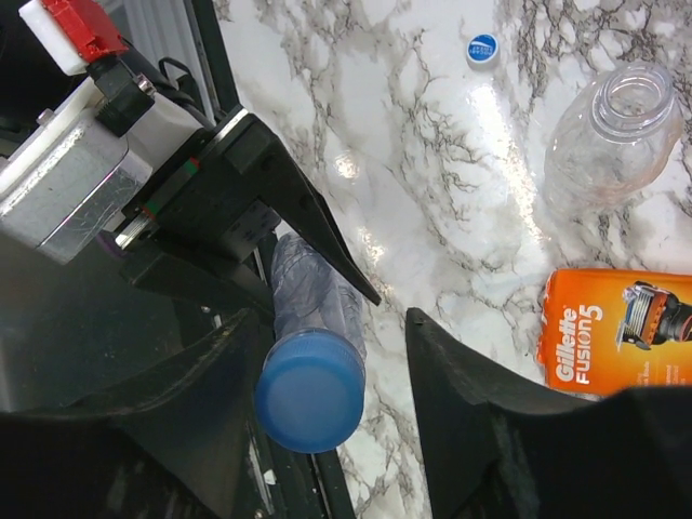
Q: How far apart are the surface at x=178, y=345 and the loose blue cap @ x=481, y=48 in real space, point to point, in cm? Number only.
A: 46.5
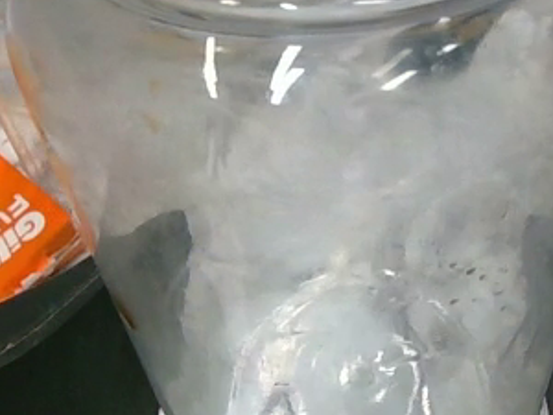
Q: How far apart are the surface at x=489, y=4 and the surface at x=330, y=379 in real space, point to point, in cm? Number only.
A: 4.7
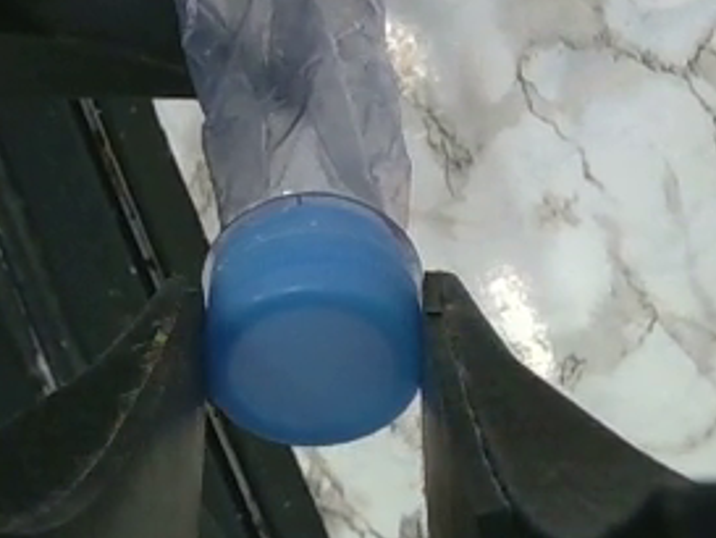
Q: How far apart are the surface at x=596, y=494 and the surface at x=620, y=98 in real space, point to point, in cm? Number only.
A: 31.3
